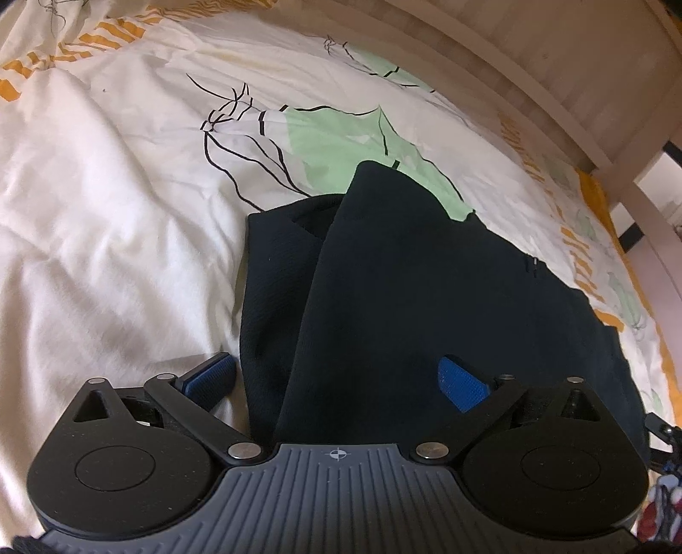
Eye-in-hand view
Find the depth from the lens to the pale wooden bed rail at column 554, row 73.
Estimated at 730 mm.

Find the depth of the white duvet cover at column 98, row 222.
Estimated at 127 mm.

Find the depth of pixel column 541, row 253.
Estimated at 370 mm.

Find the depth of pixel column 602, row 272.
Estimated at 492 mm.

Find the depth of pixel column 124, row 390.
Estimated at 81 mm.

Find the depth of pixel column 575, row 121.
Estimated at 808 mm.

